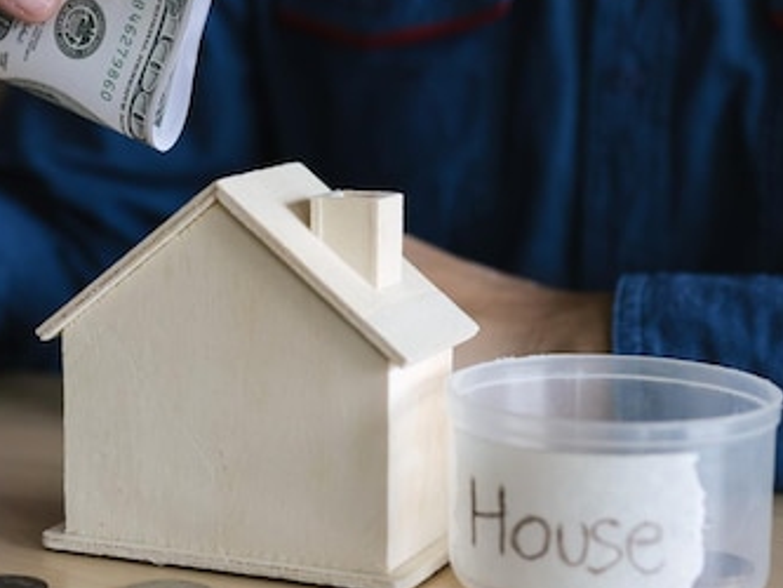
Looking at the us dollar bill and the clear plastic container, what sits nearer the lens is the clear plastic container.
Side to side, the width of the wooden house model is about 9.8 cm.
